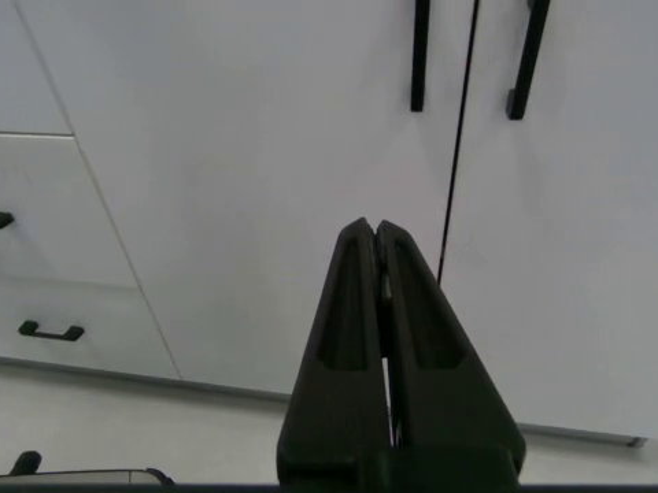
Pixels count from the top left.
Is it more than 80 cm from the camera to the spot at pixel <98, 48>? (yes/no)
no
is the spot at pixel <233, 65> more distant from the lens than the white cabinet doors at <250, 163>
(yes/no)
no
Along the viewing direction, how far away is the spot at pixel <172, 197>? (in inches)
19.6 in
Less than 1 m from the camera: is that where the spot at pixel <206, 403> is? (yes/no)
yes
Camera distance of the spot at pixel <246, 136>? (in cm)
43.3 cm
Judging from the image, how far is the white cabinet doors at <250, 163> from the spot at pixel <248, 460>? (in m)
0.507 m
